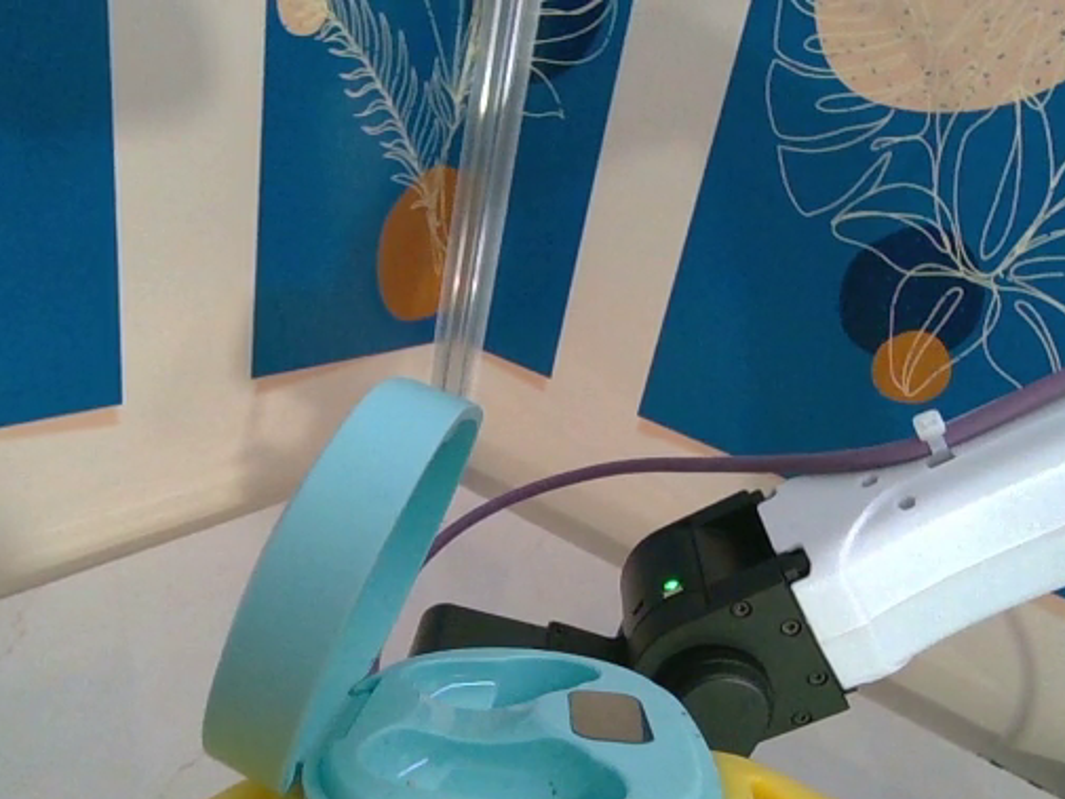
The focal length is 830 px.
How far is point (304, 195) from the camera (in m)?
0.718
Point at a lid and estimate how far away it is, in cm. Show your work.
Position in the image: (344, 553)
Endpoints: (236, 771), (427, 388)
Span in the image = √((427 − 236)² + (771 − 388)²) = 428 px
True span ≈ 4.2 cm
Distance from the camera = focal length × true span ÷ span in the image = 830 × 4.2 ÷ 428 = 8.1 cm
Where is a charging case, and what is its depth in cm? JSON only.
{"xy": [424, 764], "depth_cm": 8.1}
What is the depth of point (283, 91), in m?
0.660
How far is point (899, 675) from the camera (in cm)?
75.8
